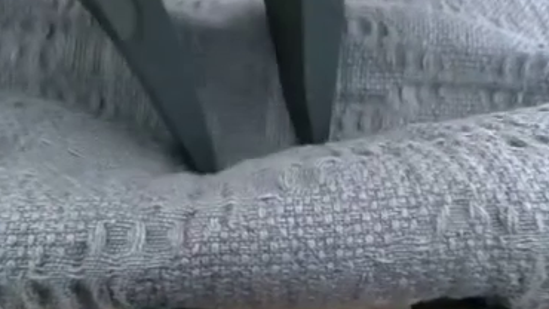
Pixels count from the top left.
hmm, the cloth at 533,184... left of my hand or right?
Right.
the depth at the cloth at 533,184?
Around 8.6 cm.
In the camera on the hand, the cloth at 533,184 is how much up or down from the gripper center line?
3.0 cm up.
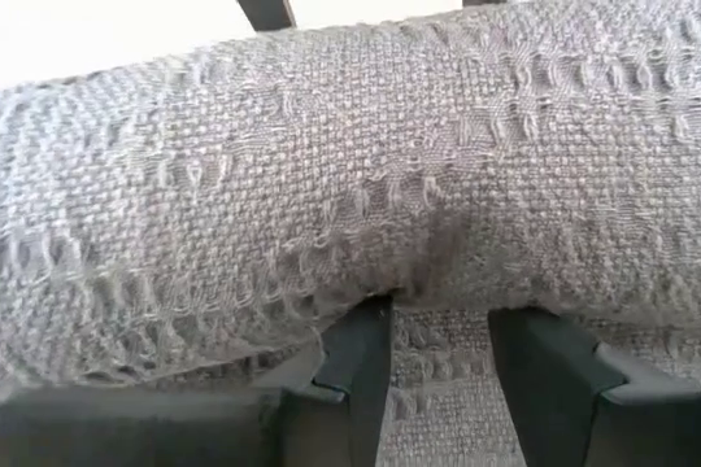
the depth at the cloth at 477,160?
Around 7.8 cm.
In the camera on the hand, the cloth at 477,160 is how much up or down from the gripper center line?
4.2 cm up.
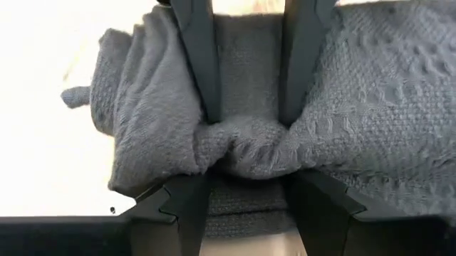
the depth at the cloth at 371,134?
Around 7.9 cm.
In the camera on the hand, the cloth at 371,134 is how much up or down from the gripper center line?
2.6 cm up.
